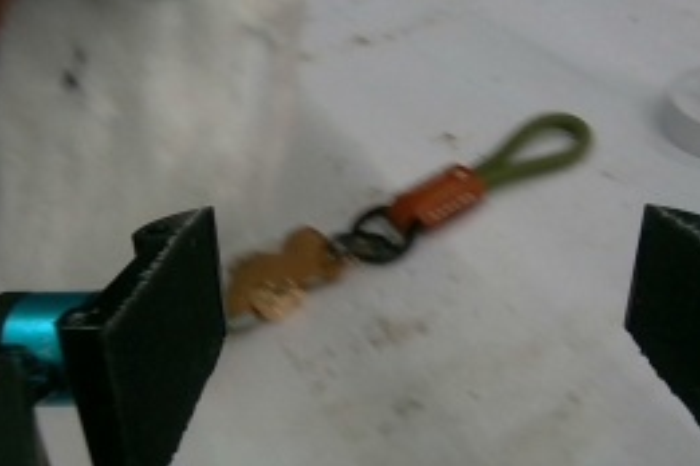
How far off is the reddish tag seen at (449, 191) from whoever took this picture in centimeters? 23.5 cm
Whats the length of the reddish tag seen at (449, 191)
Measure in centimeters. 4.1 cm
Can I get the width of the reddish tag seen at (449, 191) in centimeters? 1.9 cm
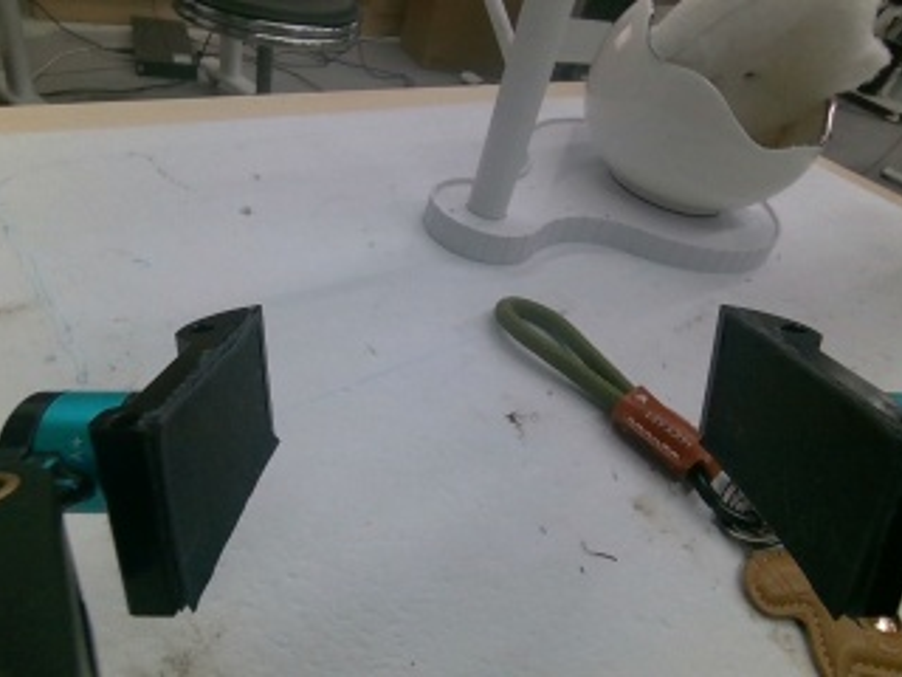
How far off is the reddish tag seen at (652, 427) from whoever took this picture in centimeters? 21.3 cm
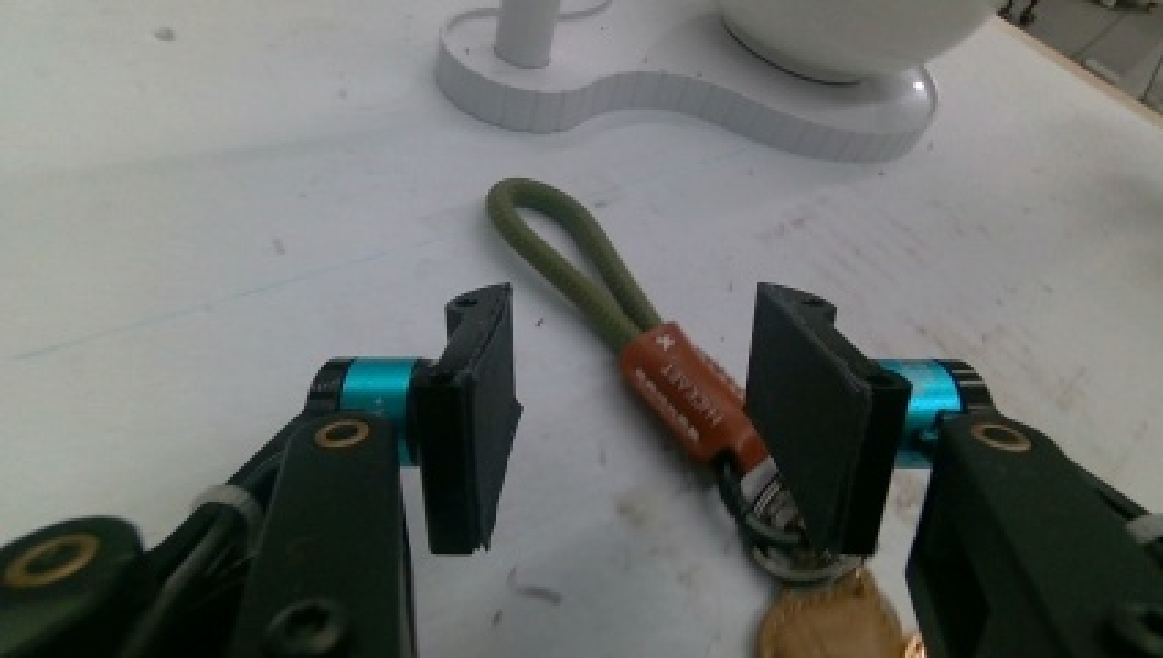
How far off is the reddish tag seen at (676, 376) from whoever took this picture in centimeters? 14.0 cm
